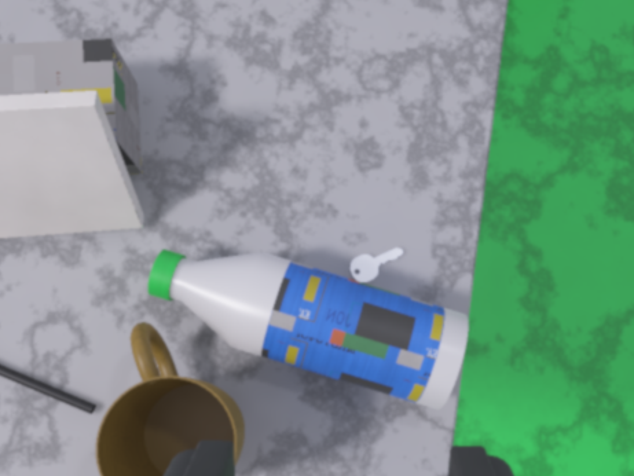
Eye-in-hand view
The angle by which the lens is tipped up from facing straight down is 13°.
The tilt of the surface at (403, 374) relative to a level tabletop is 36°.
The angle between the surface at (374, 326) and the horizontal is 7°.
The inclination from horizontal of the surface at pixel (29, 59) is 0°.
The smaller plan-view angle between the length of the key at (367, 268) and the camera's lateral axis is 25°.
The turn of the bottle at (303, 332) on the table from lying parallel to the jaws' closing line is 15°.
